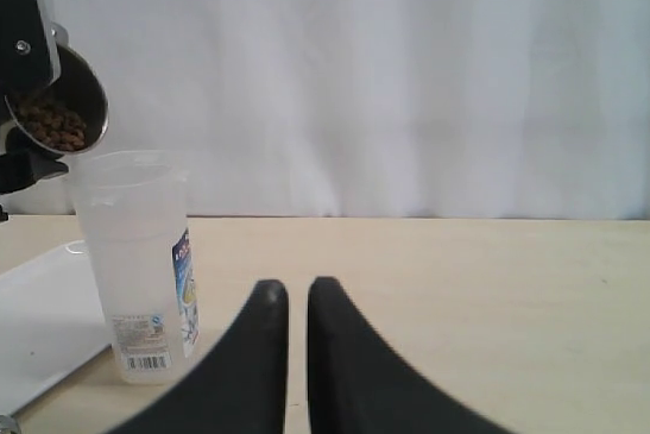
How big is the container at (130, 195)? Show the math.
True size ≈ 17.5 cm
Edges: (125, 151), (145, 383)
Apparent size = √((145 − 125)² + (383 − 151)²) = 233 px
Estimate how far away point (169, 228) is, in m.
0.407
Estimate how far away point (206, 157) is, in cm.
71.7
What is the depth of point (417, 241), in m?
0.634
